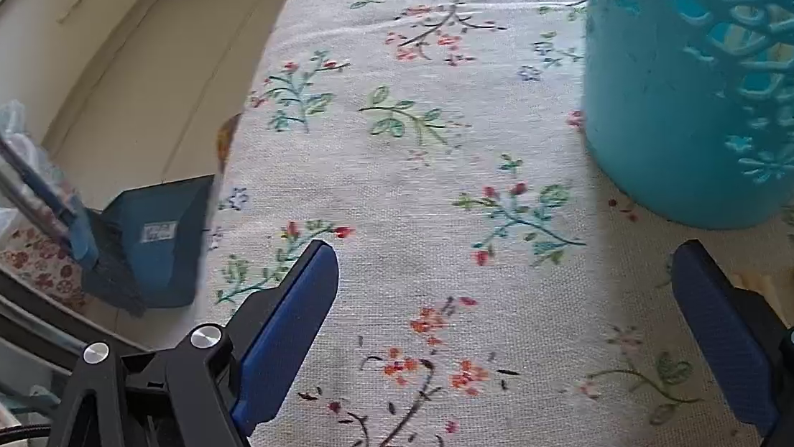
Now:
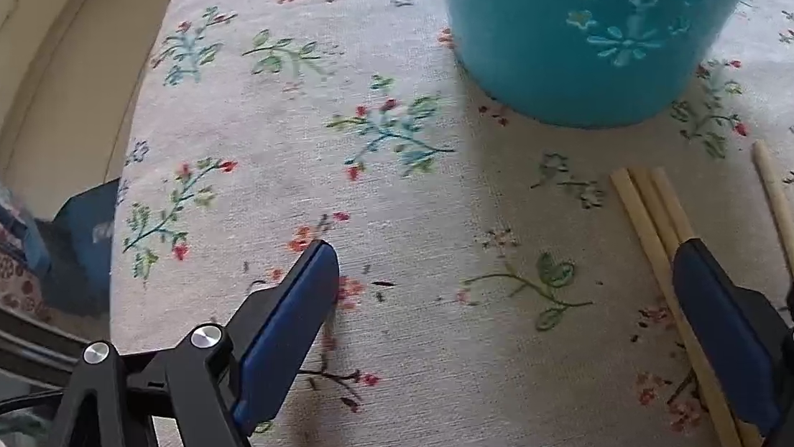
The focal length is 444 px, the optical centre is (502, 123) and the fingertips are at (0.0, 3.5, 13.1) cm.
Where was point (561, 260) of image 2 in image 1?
[679, 359]
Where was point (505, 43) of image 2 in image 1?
[652, 148]
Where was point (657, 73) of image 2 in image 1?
[783, 185]
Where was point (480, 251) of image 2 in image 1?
[605, 347]
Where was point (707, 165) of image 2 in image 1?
out of view
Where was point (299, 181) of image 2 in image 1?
[424, 259]
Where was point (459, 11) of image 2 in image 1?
[603, 107]
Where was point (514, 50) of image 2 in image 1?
[660, 156]
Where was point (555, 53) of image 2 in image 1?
[701, 165]
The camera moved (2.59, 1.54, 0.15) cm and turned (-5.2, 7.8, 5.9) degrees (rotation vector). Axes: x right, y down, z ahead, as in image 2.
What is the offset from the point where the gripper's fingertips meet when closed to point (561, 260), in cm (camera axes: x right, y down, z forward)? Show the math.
In image 1: (679, 359)
Lens distortion: too large to triangulate
Depth by eye: about 12.1 cm
Right of the camera: about 1.7 cm
Down from the camera: about 3.9 cm
From the fingertips = (right, down, depth) - fingertips = (1.7, 3.9, 12.1) - (0.0, 3.5, 13.1) = (1.7, 0.4, -1.0) cm
Would the fingertips close on that exact spot? yes
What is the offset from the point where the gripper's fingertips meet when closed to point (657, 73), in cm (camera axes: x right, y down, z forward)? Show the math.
In image 1: (783, 185)
Lens distortion: too large to triangulate
Depth by eye: about 12.5 cm
Right of the camera: about 4.6 cm
Down from the camera: about -1.5 cm
From the fingertips = (right, down, depth) - fingertips = (4.6, -1.5, 12.5) - (0.0, 3.5, 13.1) = (4.6, -5.0, -0.6) cm
Would the fingertips close on that exact spot? no
